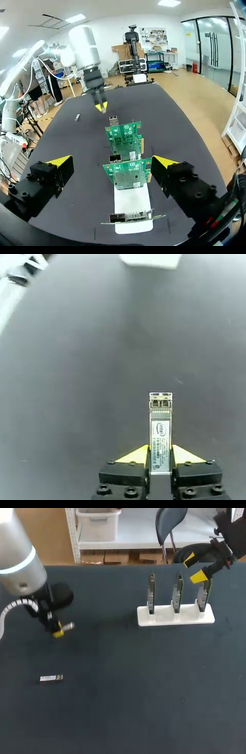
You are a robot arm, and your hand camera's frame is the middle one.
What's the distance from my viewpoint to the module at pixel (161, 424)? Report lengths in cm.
10.4

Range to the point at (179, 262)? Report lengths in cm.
18.1

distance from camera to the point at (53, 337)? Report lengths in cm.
19.1

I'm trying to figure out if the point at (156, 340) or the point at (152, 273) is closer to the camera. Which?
point at (156, 340)

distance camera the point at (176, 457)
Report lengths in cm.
8.9

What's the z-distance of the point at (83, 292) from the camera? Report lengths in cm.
20.1

